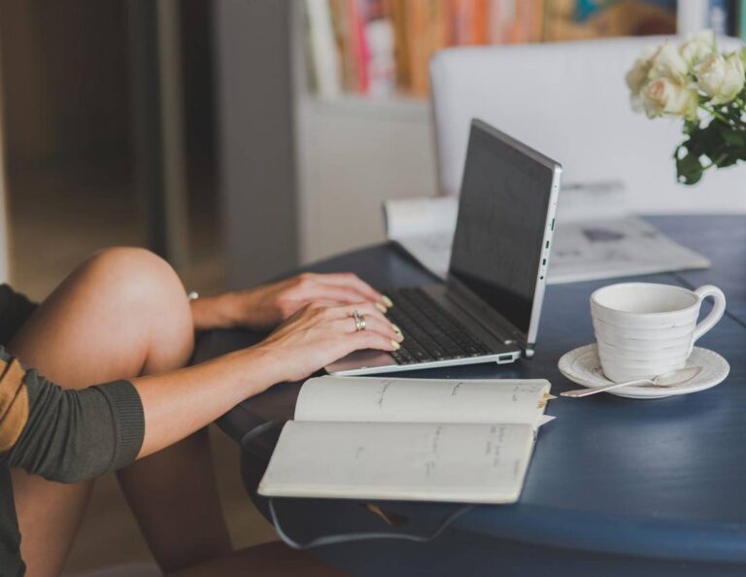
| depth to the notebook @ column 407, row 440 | 4.4 feet. |
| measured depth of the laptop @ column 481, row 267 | 5.6 feet. |
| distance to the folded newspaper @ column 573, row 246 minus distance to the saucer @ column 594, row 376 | 1.4 feet. |
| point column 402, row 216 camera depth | 6.5 feet. |
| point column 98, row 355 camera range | 5.4 feet. |
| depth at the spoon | 4.7 feet. |
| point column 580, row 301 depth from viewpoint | 5.7 feet. |
